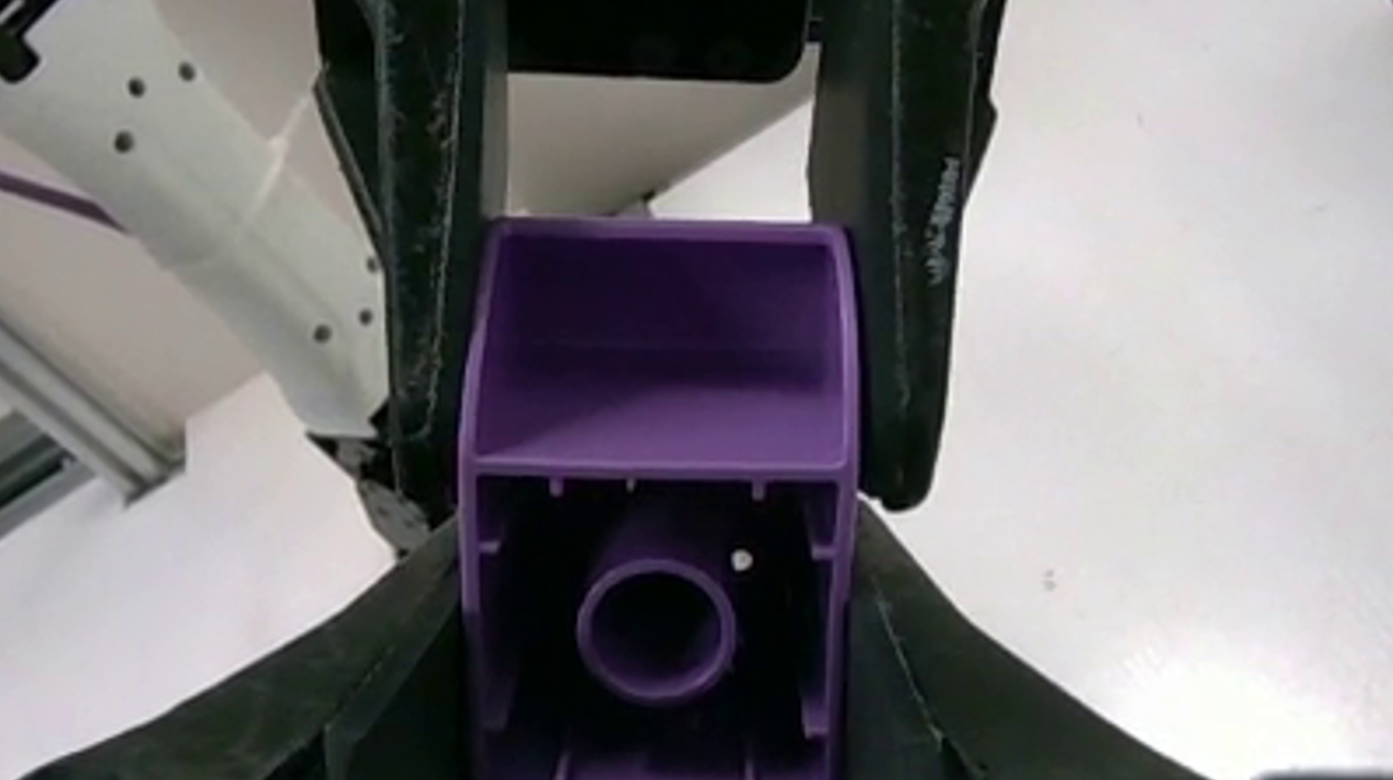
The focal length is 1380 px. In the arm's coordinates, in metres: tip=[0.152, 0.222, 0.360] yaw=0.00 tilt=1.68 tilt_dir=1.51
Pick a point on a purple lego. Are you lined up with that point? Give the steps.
Purple lego: at (663, 396)
Spot straight below the gripper: (666, 526)
Error right in the picture ≈ 0.014 m
Error up in the picture ≈ -0.009 m (measured parallel to the ground, though from here the point appears above the landing spot)
Picture right, in the arm's axes = (cos(yaw), sin(yaw)) = (cos(0.00), sin(0.00)) = (1.000, 0.000)
Picture up, in the arm's axes = (-sin(yaw), cos(yaw)) = (0.000, 1.000)
Move = error right * picture right + error up * picture up = 0.014 * (1.000, 0.000) + (-0.009) * (0.000, 1.000) = (0.014, -0.009) m
Target = tip + move = (0.152, 0.222) + (0.014, -0.009) = (0.166, 0.213) m
Distance to move = sqrt(0.014^2 + (-0.009)^2) = 0.017 m
Lined up (within 0.02 m)? 0.017 < 0.02, so yes
